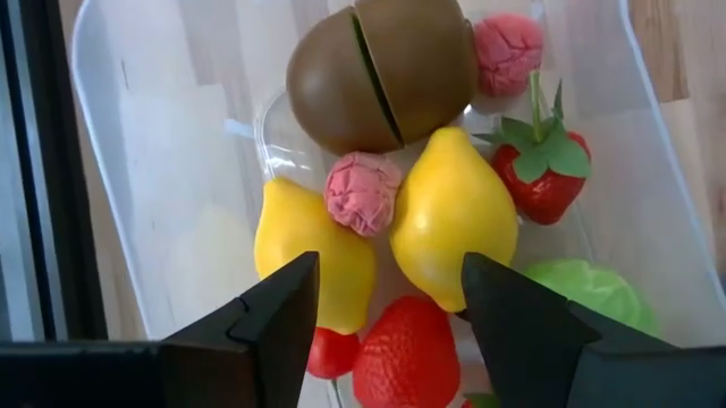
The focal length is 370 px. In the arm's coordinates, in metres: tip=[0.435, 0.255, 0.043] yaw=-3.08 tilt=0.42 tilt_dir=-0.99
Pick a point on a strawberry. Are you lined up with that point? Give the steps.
Strawberry: pixel (406, 375)
Spot straight below the gripper: (403, 267)
Offset right in the image ≈ 0.001 m
Offset up in the image ≈ -0.037 m
Image right, in the arm's axes = (cos(yaw), sin(yaw)) = (cos(-3.08), sin(-3.08)) = (-0.998, -0.062)
Image up, in the arm's axes = (-sin(yaw), cos(yaw)) = (0.062, -0.998)
Move = offset right × image right + offset up × image up = 0.001 × (-0.998, -0.062) + (-0.037) × (0.062, -0.998) = (-0.003, 0.037) m
Goal = tip + move = (0.435, 0.255) + (-0.003, 0.037) = (0.432, 0.292) m
Length of the move = √((-0.003)² + 0.037²) = 0.037 m
Lined up (within 0.02 m)? 0.037 ≥ 0.02, so no
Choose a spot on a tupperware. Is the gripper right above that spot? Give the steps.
Tupperware: pixel (179, 60)
Spot straight below the gripper: (403, 267)
Offset right in the image ≈ -0.113 m
Offset up in the image ≈ 0.091 m
Image right, in the arm's axes = (cos(yaw), sin(yaw)) = (cos(-3.08), sin(-3.08)) = (-0.998, -0.062)
Image up, in the arm's axes = (-sin(yaw), cos(yaw)) = (0.062, -0.998)
Move = offset right × image right + offset up × image up = -0.113 × (-0.998, -0.062) + 0.091 × (0.062, -0.998) = (0.118, -0.084) m
Goal = tip + move = (0.435, 0.255) + (0.118, -0.084) = (0.553, 0.171) m
Length of the move = √(0.118² + (-0.084)²) = 0.145 m
Lined up (within 0.02 m)? 0.145 ≥ 0.02, so no
